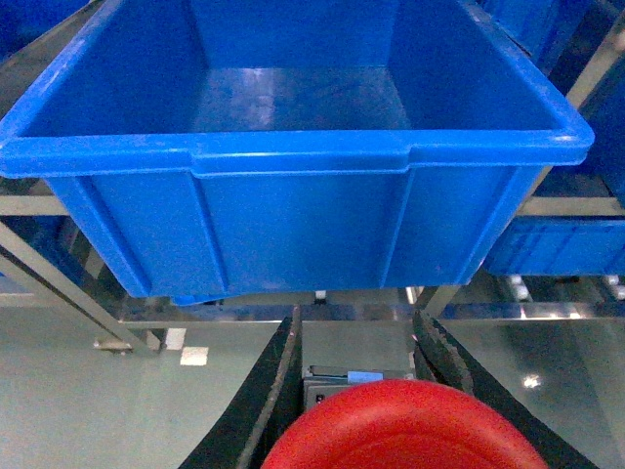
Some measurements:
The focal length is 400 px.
Distance to the large blue bin at (293, 151) exceeds distance to the red button at (405, 431) by how much? (Unit: cm) Number only.
15.8
Work out how far point (204, 448) is from the camera's viewpoint. (Unit: cm) Number only.
6.2
Camera distance of point (446, 364)? (Unit: cm) Number only.
7.5
